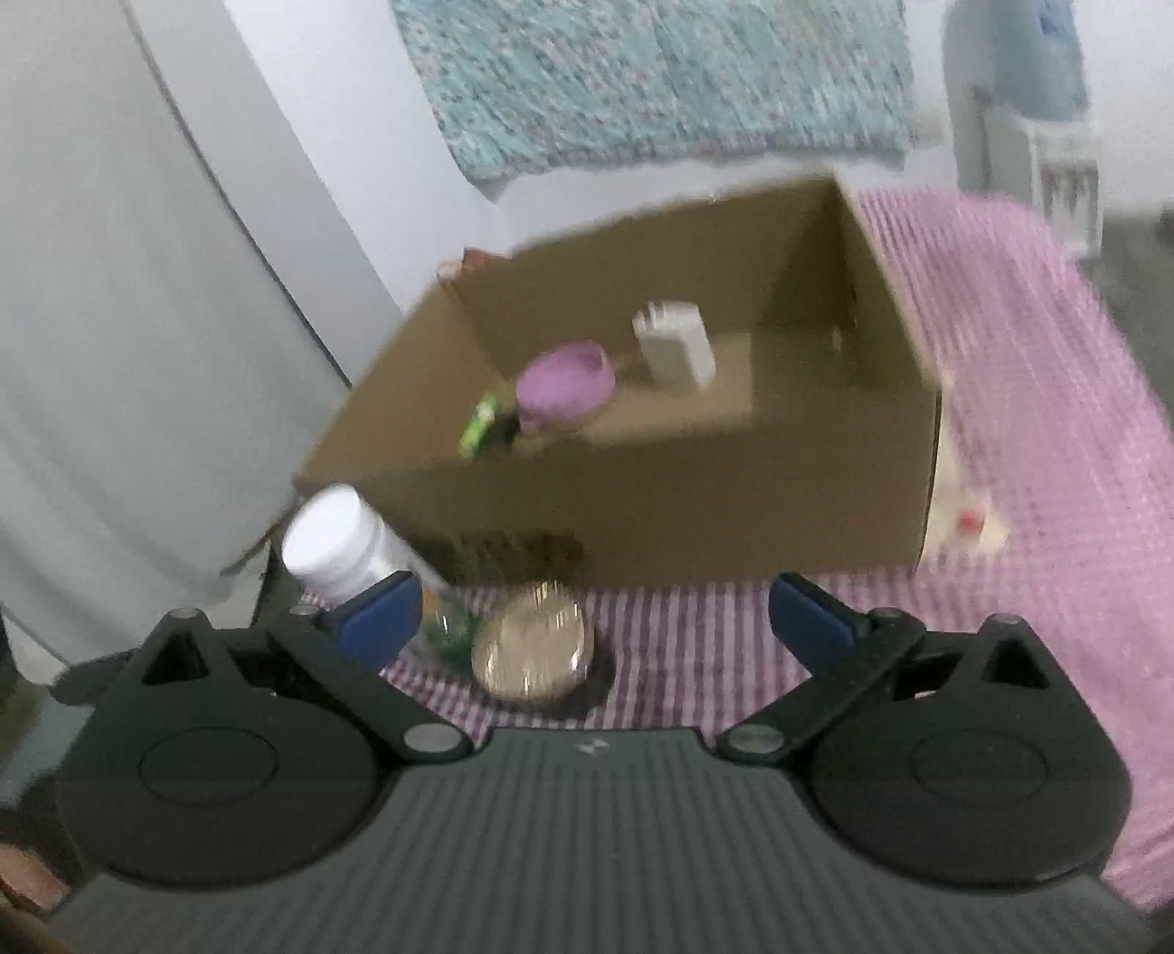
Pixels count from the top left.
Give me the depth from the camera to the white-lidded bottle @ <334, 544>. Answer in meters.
0.200 meters

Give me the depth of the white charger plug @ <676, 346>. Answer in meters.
0.336 meters

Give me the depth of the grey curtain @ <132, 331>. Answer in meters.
0.821 meters

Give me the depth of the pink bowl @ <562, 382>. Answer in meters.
0.365 meters

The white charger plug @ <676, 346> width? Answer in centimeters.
4.3 centimeters

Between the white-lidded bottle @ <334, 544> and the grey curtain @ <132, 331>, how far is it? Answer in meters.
1.117 meters

